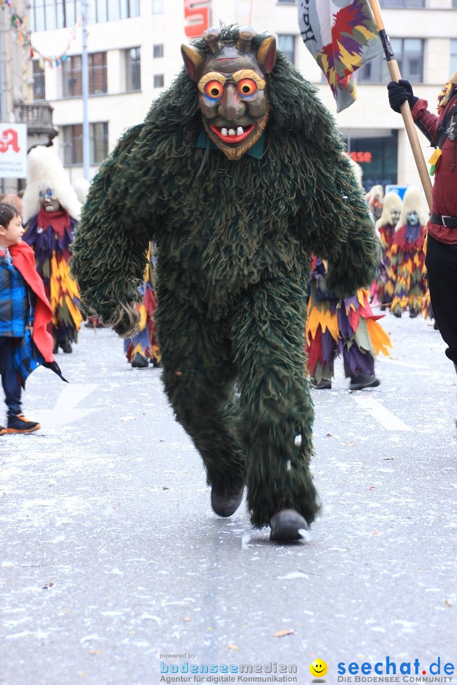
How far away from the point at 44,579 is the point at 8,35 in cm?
3464

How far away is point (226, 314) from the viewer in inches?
174

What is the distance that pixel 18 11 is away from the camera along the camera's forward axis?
41.0 metres

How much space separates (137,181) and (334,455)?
97.2 inches

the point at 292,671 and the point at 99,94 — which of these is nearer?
the point at 292,671

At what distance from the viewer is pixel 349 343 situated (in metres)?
9.29

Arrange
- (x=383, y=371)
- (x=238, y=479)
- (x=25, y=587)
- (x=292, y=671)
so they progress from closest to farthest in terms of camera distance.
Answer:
(x=292, y=671) → (x=25, y=587) → (x=238, y=479) → (x=383, y=371)

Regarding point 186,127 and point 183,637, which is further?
point 186,127

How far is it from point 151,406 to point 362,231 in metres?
4.21

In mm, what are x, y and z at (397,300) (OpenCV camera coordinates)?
(2832, -709, 19359)

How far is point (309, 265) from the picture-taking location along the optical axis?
4.54 meters

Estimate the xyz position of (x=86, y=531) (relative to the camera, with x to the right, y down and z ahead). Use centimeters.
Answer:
(-58, 76, 466)

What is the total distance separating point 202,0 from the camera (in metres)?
47.2

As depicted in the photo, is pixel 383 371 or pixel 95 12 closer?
pixel 383 371

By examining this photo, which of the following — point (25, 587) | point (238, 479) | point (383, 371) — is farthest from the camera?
point (383, 371)

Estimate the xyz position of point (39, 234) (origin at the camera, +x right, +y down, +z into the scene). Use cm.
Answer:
(-207, -118, 1260)

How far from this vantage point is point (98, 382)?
401 inches

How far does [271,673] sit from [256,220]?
183cm

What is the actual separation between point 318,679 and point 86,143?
132 feet

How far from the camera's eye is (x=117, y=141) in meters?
4.66

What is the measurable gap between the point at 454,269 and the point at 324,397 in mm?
3333

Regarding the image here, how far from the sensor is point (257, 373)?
422 cm

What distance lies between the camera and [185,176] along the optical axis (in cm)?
438
